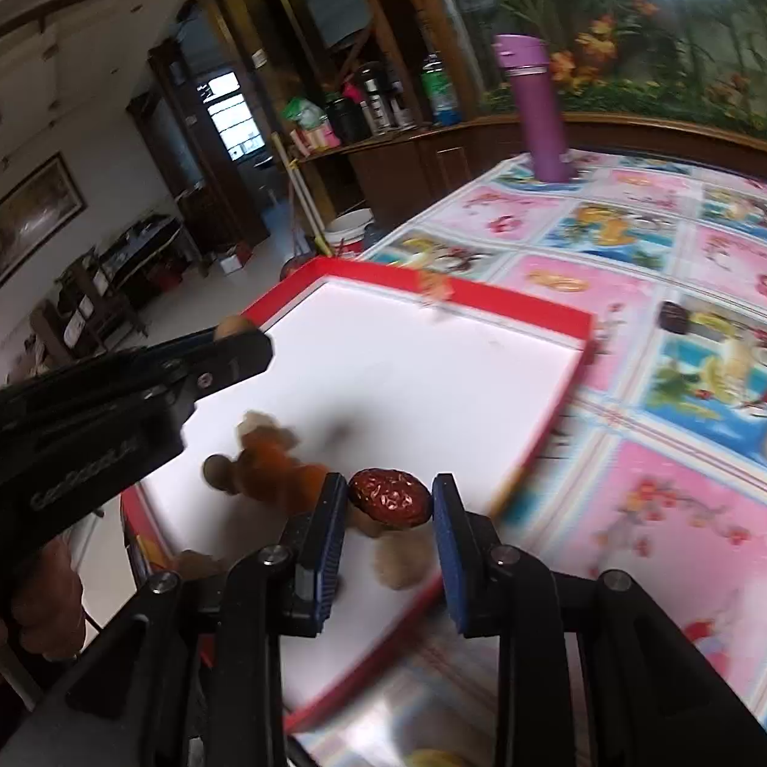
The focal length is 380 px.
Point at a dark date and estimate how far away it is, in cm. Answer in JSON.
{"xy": [391, 498], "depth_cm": 11.4}
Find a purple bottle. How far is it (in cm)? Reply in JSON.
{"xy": [544, 138], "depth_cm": 38.9}
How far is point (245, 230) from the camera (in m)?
3.292
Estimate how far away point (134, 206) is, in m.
3.460
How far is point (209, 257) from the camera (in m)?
3.617
